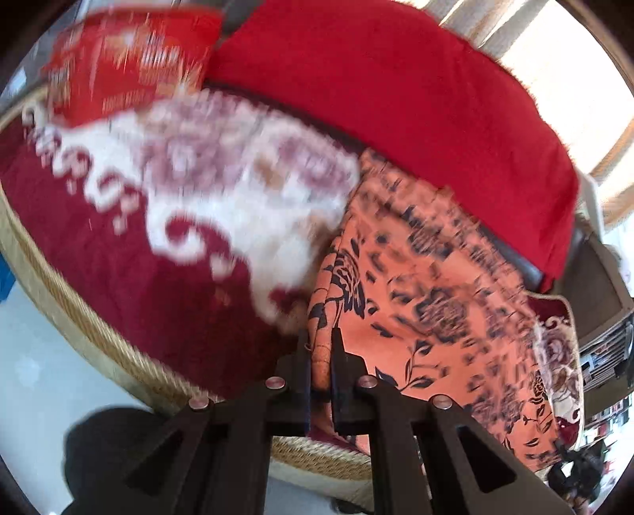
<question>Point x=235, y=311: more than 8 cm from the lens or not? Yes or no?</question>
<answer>Yes</answer>
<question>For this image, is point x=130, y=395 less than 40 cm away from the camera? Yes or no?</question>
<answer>Yes</answer>
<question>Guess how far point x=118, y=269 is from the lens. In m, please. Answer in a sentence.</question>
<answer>Seen from the camera, point x=118, y=269 lies at a depth of 0.137 m.</answer>
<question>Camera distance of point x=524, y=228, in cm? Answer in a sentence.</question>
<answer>Relative to the camera, point x=524, y=228 sits at a depth of 50.4 cm.</answer>
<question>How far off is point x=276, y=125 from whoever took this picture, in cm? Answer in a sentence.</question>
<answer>The camera is separated from point x=276, y=125 by 33.7 cm.</answer>
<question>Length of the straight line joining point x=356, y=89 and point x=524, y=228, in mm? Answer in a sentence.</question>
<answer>The Euclidean distance from point x=356, y=89 to point x=524, y=228 measures 590 mm.</answer>
